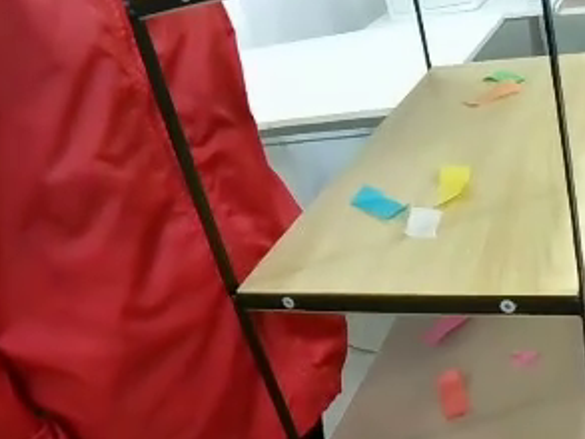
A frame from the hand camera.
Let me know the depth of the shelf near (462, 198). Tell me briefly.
Measured from the camera, the shelf near (462, 198) is 17.6 in away.
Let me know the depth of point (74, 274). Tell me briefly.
Measured from the camera, point (74, 274) is 21.8 in away.
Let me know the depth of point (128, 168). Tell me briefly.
Measured from the camera, point (128, 168) is 22.2 in away.
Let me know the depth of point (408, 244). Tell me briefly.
Measured from the camera, point (408, 244) is 16.3 in away.
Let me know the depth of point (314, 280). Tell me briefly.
Measured from the camera, point (314, 280) is 16.1 in away.
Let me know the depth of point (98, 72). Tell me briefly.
Measured from the camera, point (98, 72) is 21.2 in away.
